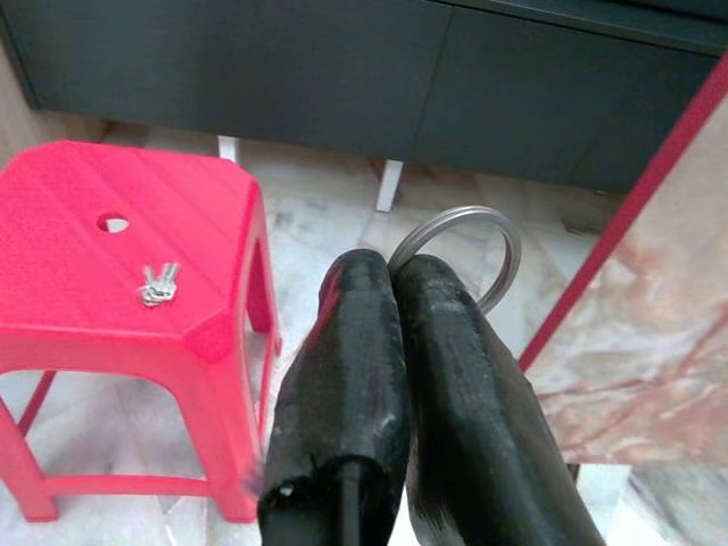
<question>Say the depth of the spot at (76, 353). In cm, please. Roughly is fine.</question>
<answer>39 cm</answer>
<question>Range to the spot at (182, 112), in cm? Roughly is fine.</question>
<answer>94 cm</answer>
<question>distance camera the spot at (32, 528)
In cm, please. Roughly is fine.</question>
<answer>65 cm</answer>
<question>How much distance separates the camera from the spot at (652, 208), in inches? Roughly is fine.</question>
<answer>12 in</answer>
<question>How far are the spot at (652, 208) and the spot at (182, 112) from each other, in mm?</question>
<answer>891 mm</answer>
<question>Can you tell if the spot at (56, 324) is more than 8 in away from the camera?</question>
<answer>yes</answer>
